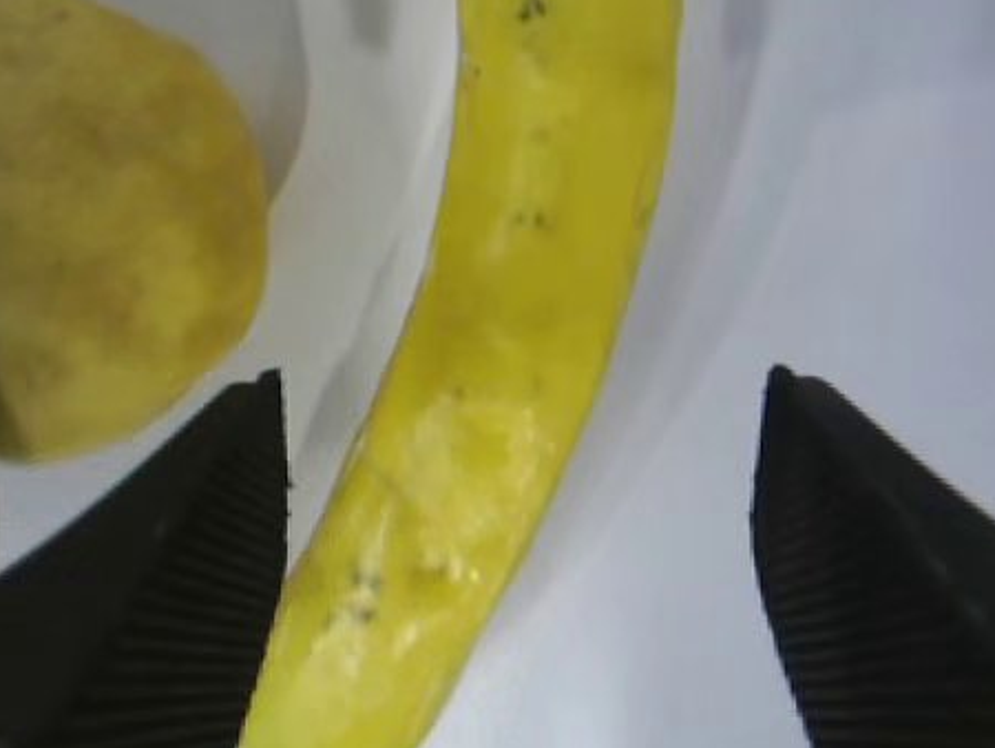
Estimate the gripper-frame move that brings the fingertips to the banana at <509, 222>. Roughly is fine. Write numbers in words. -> Zero inches to the left, then zero inches up, then two inches forward.
